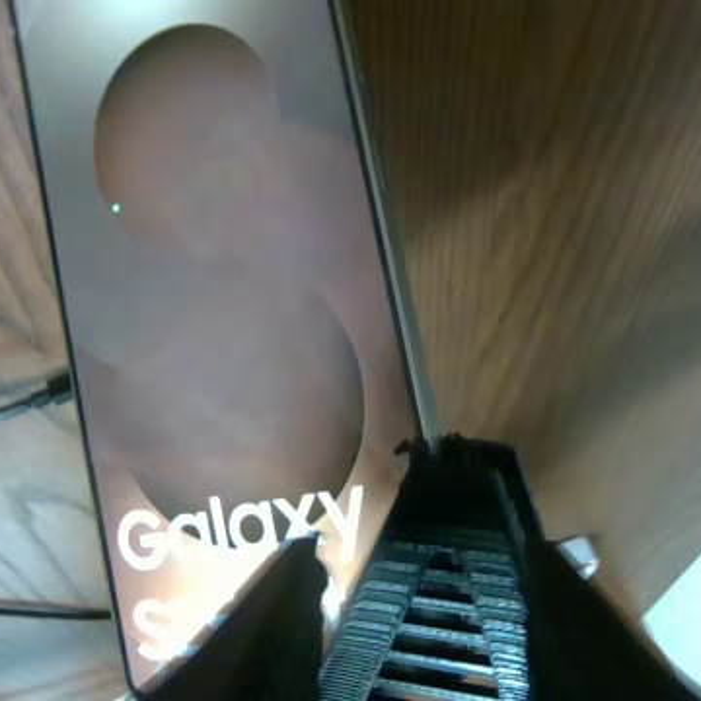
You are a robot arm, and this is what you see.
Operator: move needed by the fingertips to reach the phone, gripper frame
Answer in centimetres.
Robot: 4 cm to the left, 1 cm up, 4 cm forward.
